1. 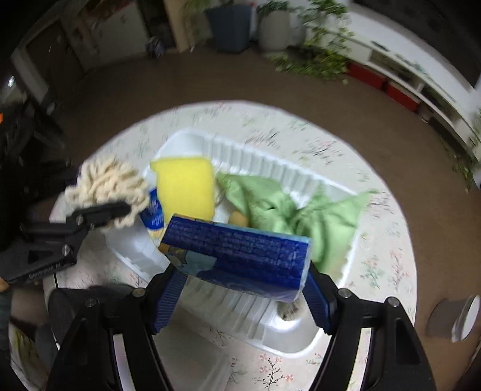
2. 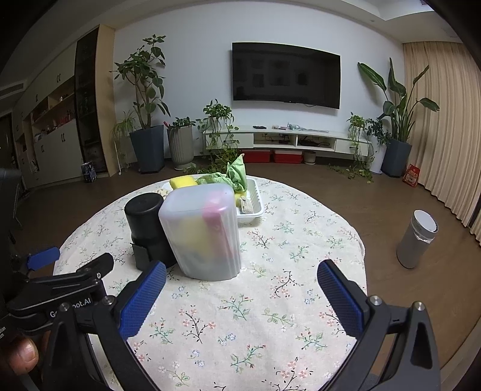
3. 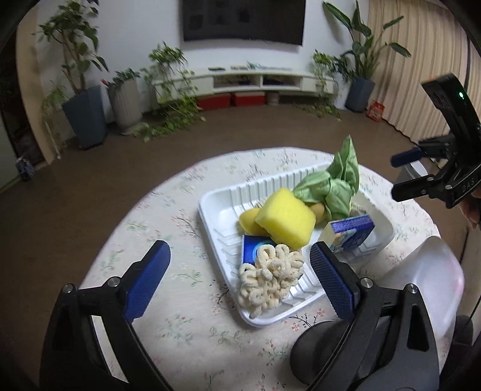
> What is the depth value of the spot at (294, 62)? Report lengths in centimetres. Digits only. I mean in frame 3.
176.3
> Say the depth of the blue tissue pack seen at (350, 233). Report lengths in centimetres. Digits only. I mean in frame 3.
19.7
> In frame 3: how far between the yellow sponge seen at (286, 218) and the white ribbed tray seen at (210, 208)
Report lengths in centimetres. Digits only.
11.6
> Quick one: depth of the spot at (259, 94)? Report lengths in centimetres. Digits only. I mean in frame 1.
100.3
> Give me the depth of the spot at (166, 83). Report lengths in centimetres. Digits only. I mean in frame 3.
125.1
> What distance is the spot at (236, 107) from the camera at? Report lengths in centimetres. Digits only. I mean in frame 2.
195.6
